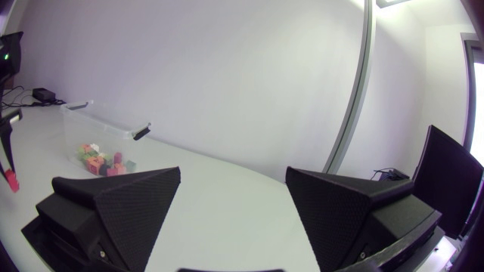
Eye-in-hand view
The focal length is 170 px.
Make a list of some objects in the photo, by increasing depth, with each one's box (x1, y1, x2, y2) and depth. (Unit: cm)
- clear plastic bin: [60, 100, 150, 176]; 33.9 cm
- small colored block: [104, 155, 113, 166]; 35.9 cm
- small colored block: [87, 161, 101, 175]; 36.4 cm
- small colored block: [99, 164, 109, 176]; 36.6 cm
- small colored block: [107, 168, 118, 177]; 37.1 cm
- small colored block: [125, 160, 136, 173]; 45.9 cm

